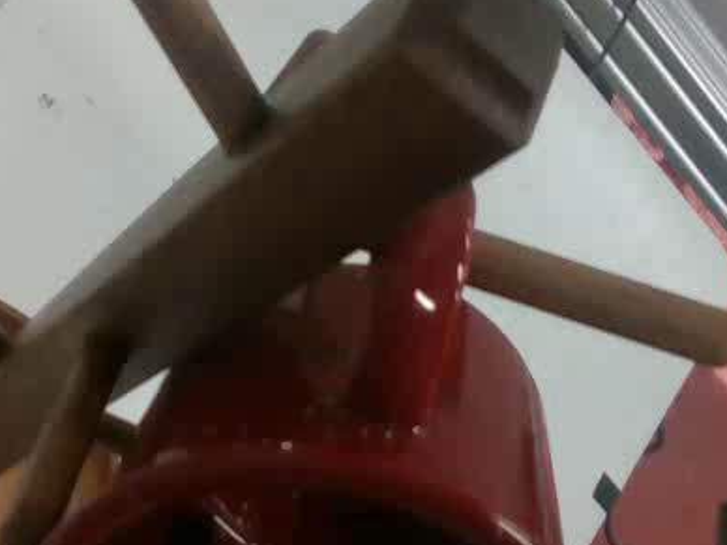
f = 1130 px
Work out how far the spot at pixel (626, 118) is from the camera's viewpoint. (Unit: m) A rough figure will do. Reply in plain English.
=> From the viewpoint of this photo, the spot at pixel (626, 118) is 1.02 meters away.
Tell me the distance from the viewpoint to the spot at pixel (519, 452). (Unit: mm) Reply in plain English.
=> The spot at pixel (519, 452) is at a depth of 194 millimeters.
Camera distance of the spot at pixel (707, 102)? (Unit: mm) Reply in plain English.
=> The spot at pixel (707, 102) appears at a camera distance of 860 millimeters.
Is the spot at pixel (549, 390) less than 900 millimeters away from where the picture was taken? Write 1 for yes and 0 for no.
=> 1
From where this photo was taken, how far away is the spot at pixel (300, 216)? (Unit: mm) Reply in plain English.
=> From the lens, the spot at pixel (300, 216) is about 171 millimeters away.
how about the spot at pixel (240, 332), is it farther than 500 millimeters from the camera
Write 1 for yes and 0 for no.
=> 0
